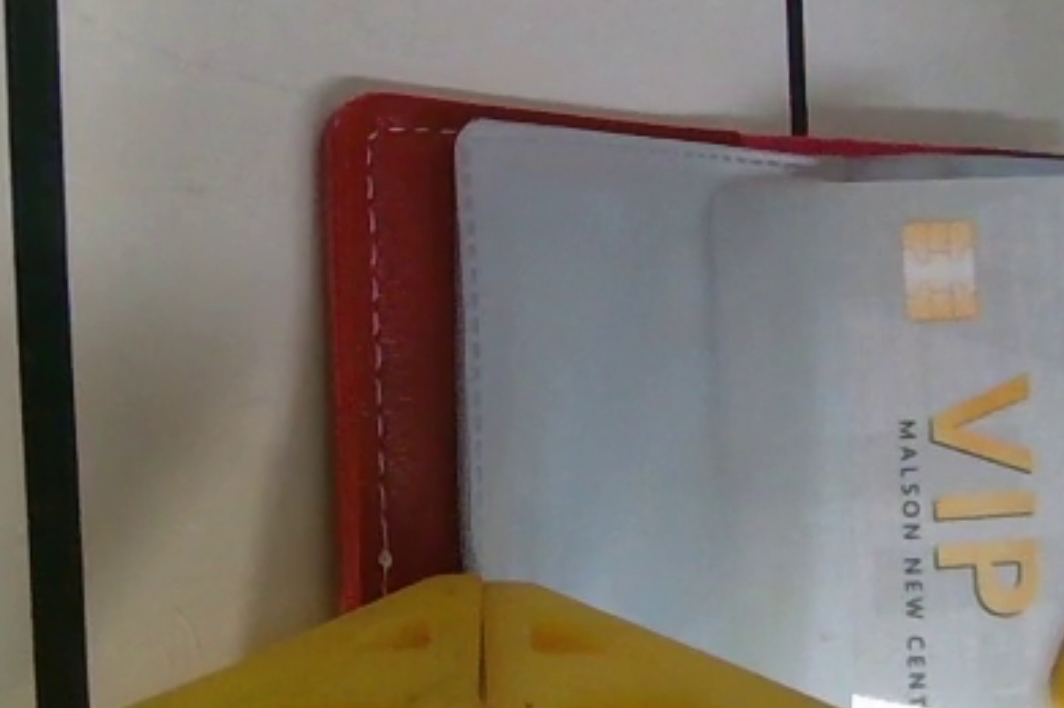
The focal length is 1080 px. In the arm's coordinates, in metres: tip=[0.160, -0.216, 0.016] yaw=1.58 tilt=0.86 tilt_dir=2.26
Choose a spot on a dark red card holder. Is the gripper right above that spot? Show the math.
Dark red card holder: pixel (385, 447)
Where the gripper would land: (411, 611)
Error right in the picture ≈ -0.006 m
Error up in the picture ≈ 0.016 m
Picture right, in the arm's axes = (cos(yaw), sin(yaw)) = (cos(1.58), sin(1.58)) = (-0.009, 1.000)
Picture up, in the arm's axes = (-sin(yaw), cos(yaw)) = (-1.000, -0.009)
Move = error right · picture right + error up · picture up = -0.006 · (-0.009, 1.000) + 0.016 · (-1.000, -0.009) = (-0.016, -0.006) m
Target = tip + move = (0.160, -0.216) + (-0.016, -0.006) = (0.144, -0.222) m
Distance to move = √((-0.016)² + (-0.006)²) = 0.017 m
Lined up (within 0.02 m)? 0.017 < 0.02, so yes
